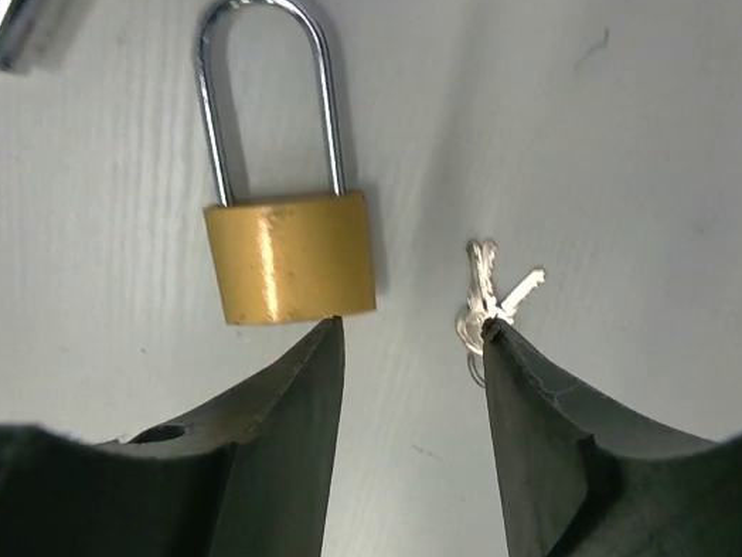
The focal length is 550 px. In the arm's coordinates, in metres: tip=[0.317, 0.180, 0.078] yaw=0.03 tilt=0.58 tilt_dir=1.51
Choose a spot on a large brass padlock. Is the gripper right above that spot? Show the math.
Large brass padlock: pixel (289, 258)
Where the gripper would land: (403, 254)
Offset right in the image ≈ -0.041 m
Offset up in the image ≈ 0.004 m
Image right, in the arm's axes = (cos(yaw), sin(yaw)) = (cos(0.03), sin(0.03)) = (1.000, 0.030)
Image up, in the arm's axes = (-sin(yaw), cos(yaw)) = (-0.030, 1.000)
Move = offset right * image right + offset up * image up = -0.041 * (1.000, 0.030) + 0.004 * (-0.030, 1.000) = (-0.041, 0.003) m
Target = tip + move = (0.317, 0.180) + (-0.041, 0.003) = (0.276, 0.183) m
Distance to move = sqrt((-0.041)^2 + 0.003^2) = 0.041 m
Lined up (within 0.02 m)? 0.041 >= 0.02, so no
